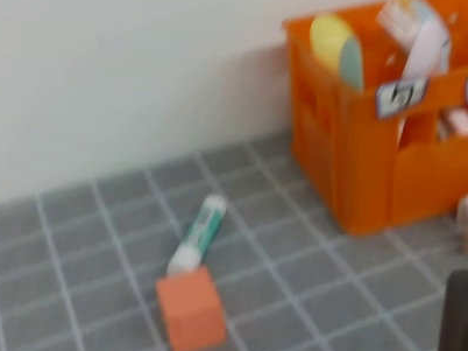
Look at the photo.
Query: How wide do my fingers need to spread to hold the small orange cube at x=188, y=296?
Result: Around 3.8 cm across.
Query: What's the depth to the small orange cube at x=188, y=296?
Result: I'd estimate 46.6 cm.
